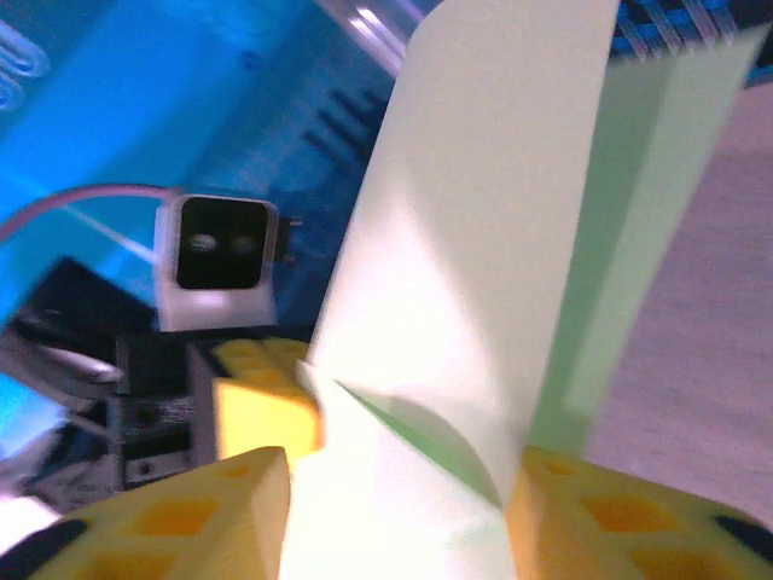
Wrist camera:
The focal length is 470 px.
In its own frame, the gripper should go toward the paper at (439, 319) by 1.0 centimeters to the right and 2.1 centimeters up.
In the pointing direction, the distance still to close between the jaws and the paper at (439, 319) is 2.4 centimeters.
